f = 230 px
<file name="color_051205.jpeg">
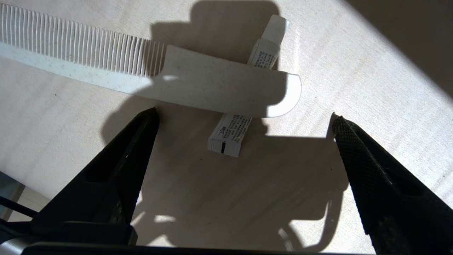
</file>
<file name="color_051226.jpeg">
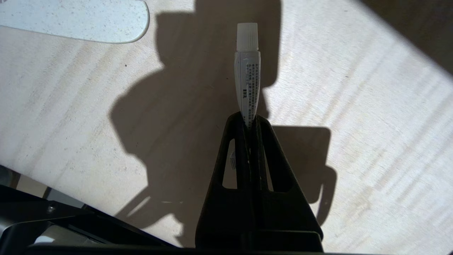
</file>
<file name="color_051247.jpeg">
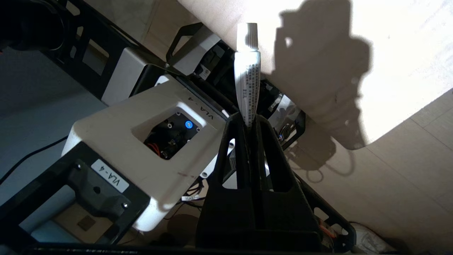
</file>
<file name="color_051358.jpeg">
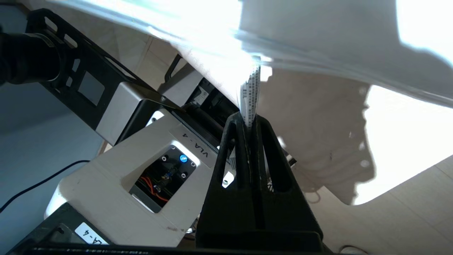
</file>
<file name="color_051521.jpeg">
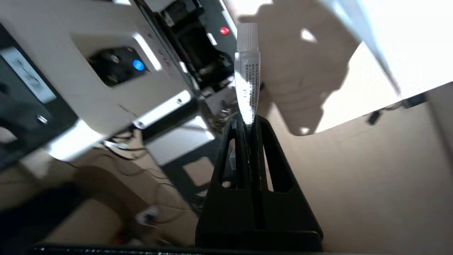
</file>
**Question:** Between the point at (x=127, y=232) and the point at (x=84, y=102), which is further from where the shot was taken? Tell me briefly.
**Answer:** I'd go with the point at (x=127, y=232).

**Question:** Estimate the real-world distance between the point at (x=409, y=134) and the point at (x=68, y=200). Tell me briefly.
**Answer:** 1922 millimetres

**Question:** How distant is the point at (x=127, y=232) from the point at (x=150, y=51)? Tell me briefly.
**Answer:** Around 1735 millimetres.

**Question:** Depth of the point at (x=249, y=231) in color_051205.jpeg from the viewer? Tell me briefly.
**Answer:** I'd estimate 139 millimetres.

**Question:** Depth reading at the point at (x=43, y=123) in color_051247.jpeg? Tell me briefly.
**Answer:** Estimated at 898 millimetres.

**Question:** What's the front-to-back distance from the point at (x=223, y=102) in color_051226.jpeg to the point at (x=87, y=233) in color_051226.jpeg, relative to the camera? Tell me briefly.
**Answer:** 166 millimetres behind.

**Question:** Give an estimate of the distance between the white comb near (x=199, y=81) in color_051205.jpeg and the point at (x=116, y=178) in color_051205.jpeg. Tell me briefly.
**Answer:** Estimated: 59 millimetres.

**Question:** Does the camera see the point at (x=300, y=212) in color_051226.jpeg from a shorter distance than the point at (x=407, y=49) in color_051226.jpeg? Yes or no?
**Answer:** Yes

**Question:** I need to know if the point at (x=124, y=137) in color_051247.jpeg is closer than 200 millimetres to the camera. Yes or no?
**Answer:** No

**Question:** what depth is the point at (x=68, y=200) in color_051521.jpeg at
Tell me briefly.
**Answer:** Its depth is about 1458 millimetres.

